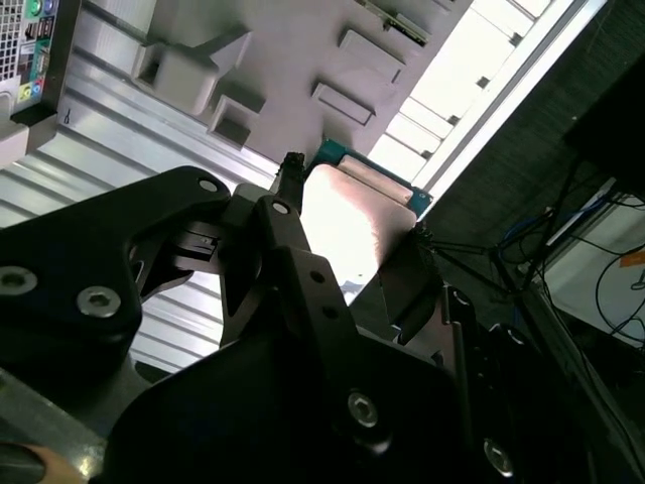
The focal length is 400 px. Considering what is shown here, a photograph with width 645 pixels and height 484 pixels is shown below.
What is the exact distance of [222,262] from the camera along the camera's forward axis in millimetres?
108

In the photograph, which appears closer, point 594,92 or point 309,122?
point 309,122

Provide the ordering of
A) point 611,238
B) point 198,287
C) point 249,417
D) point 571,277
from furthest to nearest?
point 571,277
point 611,238
point 198,287
point 249,417

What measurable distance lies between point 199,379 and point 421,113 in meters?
0.35

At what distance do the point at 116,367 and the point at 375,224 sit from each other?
9.8 cm

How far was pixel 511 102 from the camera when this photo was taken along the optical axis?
0.36 meters

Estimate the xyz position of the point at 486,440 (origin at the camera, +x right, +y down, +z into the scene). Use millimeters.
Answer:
(29, 35, 68)

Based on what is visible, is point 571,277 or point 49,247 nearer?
point 49,247

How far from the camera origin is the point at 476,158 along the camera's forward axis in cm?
126.3

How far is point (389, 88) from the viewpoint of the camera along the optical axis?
350 millimetres

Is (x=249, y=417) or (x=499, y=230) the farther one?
(x=499, y=230)

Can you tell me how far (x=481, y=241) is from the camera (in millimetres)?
1435

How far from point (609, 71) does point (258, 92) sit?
1.19m

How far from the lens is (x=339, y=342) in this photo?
0.07 meters

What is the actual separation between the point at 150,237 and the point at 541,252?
1268 mm

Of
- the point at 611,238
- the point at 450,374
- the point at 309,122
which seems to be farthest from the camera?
the point at 611,238

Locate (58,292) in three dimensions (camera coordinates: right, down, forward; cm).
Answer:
(-4.1, 0.8, 6.1)

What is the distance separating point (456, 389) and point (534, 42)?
35.4cm

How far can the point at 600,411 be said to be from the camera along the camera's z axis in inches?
39.13

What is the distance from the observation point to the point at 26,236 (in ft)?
0.22

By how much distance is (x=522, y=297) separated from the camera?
3.646ft

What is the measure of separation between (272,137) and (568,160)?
1.22m

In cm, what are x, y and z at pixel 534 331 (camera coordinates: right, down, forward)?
(57.1, 24.3, 106.0)
